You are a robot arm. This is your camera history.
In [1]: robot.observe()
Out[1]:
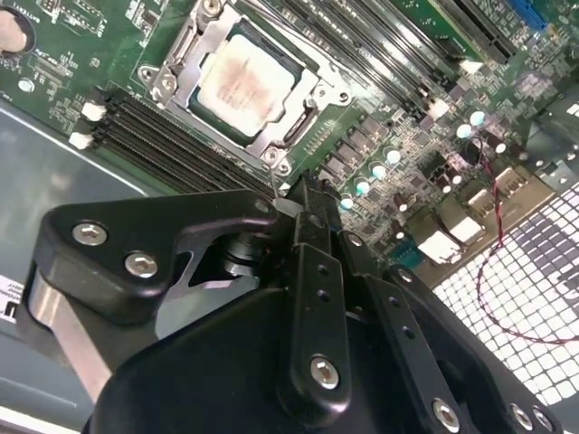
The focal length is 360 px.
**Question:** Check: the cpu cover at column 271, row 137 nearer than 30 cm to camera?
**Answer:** Yes.

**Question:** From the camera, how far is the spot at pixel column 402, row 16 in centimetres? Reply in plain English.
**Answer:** 18 cm from the camera.

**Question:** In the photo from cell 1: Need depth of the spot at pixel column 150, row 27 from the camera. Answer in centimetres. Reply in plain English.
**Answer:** Somewhere near 18 cm.

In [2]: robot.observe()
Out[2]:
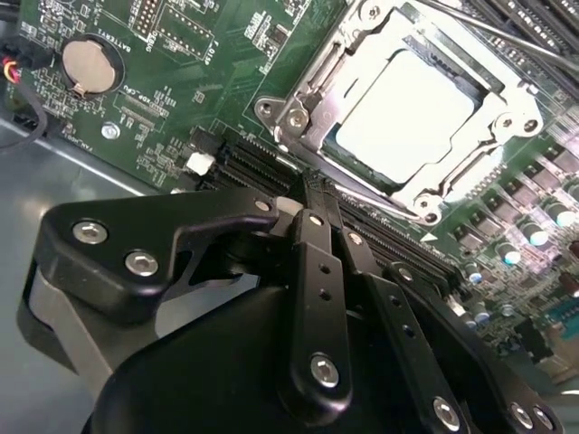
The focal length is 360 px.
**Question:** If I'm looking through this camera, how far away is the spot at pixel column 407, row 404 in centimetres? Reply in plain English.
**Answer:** The spot at pixel column 407, row 404 sits about 7 cm away.

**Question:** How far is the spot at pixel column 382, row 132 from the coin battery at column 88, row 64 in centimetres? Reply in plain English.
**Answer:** Close to 12 cm.

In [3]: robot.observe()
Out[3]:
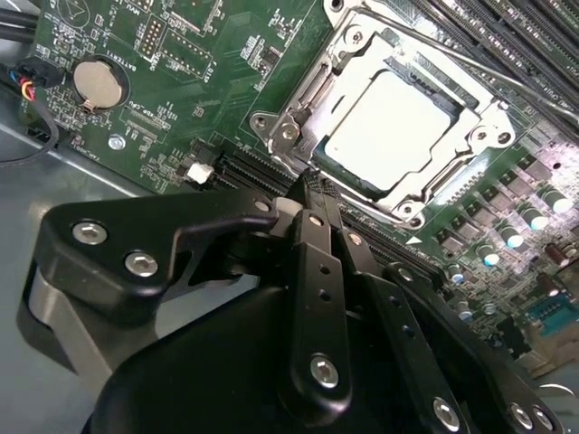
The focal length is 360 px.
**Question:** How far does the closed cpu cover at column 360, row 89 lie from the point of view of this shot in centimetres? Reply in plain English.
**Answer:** Somewhere near 14 cm.

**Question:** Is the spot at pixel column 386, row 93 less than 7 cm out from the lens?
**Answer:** No.

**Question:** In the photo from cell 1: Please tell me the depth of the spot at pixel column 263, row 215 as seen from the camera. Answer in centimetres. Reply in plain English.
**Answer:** Maybe 11 cm.

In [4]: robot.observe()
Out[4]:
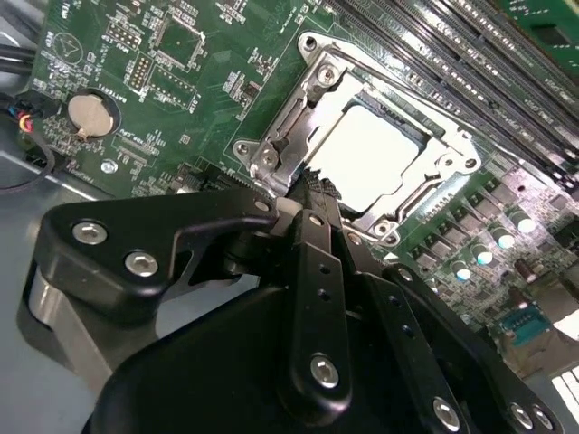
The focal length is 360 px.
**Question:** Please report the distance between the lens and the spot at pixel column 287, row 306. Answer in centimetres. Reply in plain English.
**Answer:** 8 cm.

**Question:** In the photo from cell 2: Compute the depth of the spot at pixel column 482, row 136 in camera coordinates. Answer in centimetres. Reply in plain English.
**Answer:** Maybe 15 cm.

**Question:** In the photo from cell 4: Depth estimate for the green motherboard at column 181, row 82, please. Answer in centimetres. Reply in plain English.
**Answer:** The green motherboard at column 181, row 82 sits about 16 cm away.

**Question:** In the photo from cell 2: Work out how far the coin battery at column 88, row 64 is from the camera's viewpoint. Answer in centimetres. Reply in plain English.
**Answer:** Around 14 cm.

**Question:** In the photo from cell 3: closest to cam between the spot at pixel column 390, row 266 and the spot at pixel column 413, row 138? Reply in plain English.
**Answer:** It's the spot at pixel column 390, row 266.

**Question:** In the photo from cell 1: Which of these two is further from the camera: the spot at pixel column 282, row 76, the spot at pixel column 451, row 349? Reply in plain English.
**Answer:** The spot at pixel column 282, row 76, I'd say.

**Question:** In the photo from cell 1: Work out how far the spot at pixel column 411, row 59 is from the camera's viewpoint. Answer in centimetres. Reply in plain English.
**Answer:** Roughly 19 cm.

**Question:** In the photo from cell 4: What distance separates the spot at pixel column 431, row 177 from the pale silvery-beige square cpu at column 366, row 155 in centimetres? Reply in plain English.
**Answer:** It comes to 4 cm.

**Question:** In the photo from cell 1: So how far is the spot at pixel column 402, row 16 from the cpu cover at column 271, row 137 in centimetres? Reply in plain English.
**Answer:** Roughly 9 cm.

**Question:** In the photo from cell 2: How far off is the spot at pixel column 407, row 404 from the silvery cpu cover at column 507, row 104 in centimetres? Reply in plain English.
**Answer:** Straight line: 12 cm.

